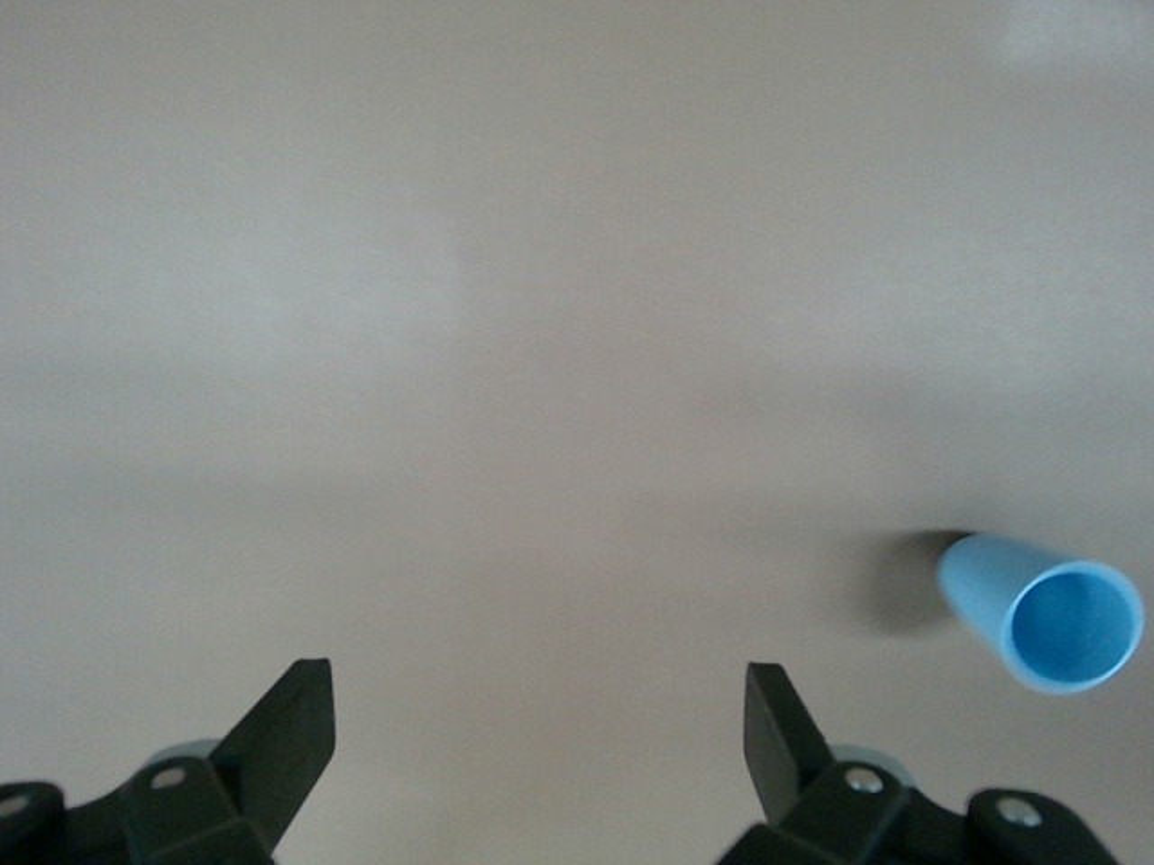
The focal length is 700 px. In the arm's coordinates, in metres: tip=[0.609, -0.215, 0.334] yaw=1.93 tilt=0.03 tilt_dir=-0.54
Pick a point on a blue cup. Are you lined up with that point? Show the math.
Blue cup: at (1059, 617)
Going straight down, the gripper lands at: (578, 479)
Gap right in the image ≈ 0.315 m
Gap up in the image ≈ -0.091 m
Image right, in the arm's axes = (cos(yaw), sin(yaw)) = (cos(1.93), sin(1.93)) = (-0.352, 0.936)
Image up, in the arm's axes = (-sin(yaw), cos(yaw)) = (-0.936, -0.352)
Move = gap right × image right + gap up × image up = 0.315 × (-0.352, 0.936) + (-0.091) × (-0.936, -0.352) = (-0.026, 0.327) m
Target = tip + move = (0.609, -0.215) + (-0.026, 0.327) = (0.583, 0.112) m
Length of the move = √((-0.026)² + 0.327²) = 0.328 m
Lined up (within 0.02 m)? 0.328 ≥ 0.02, so no
